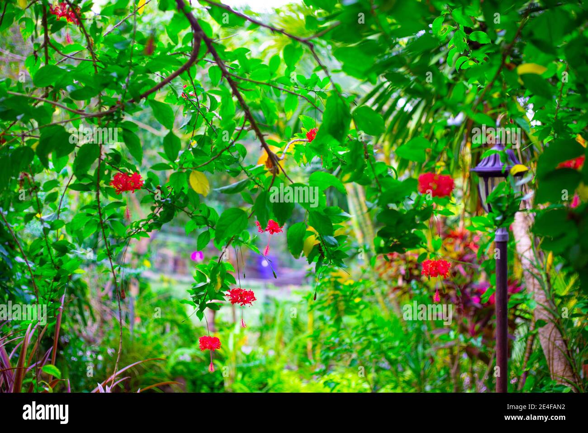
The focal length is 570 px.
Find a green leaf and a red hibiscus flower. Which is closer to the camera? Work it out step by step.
Green leaf: pixel (334, 119), depth ≈ 88.9 cm
Red hibiscus flower: pixel (241, 299), depth ≈ 128.2 cm
Depths: 88.9 < 128.2
Closer: green leaf
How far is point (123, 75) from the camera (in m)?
1.024
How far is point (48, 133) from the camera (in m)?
0.945
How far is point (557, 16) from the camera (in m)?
0.813
